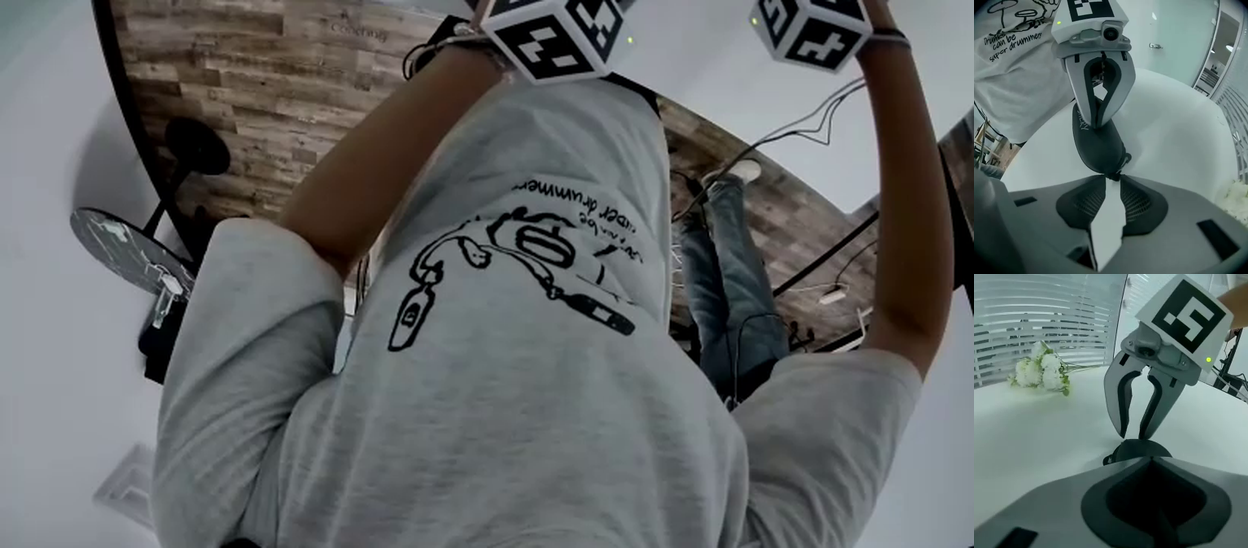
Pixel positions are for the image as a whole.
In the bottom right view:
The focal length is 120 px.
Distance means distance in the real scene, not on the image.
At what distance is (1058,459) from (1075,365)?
0.375 metres

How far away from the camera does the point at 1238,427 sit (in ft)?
0.720

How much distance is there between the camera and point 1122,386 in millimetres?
155

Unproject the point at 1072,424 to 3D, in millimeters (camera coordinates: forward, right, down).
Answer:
(220, -66, 24)

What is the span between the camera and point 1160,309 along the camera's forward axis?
86mm

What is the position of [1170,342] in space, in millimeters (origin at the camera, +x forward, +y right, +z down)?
(98, 55, -67)

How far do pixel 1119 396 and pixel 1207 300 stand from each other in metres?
0.144

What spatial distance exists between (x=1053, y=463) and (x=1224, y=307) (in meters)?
0.263

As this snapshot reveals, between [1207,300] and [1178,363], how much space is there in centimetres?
7.4

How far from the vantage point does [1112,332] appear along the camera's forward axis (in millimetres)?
455

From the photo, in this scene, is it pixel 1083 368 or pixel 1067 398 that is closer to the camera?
pixel 1067 398

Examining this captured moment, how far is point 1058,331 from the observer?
0.360 meters

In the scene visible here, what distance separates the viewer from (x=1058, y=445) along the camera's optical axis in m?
0.185

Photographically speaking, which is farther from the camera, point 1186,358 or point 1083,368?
point 1083,368

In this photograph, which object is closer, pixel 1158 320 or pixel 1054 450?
pixel 1158 320

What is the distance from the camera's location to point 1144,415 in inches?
6.66

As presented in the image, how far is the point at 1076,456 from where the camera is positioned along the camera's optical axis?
173 millimetres
